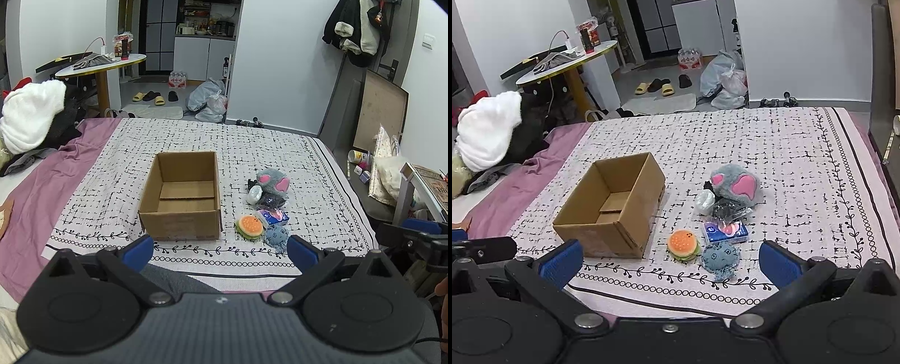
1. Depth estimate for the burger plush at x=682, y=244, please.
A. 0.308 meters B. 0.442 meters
B
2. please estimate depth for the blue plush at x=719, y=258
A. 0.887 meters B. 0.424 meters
B
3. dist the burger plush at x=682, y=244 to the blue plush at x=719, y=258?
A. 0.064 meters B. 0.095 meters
A
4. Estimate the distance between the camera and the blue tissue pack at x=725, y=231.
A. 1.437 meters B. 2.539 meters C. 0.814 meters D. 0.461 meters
D
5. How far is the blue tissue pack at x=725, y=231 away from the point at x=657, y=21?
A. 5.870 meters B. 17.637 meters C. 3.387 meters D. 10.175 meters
C
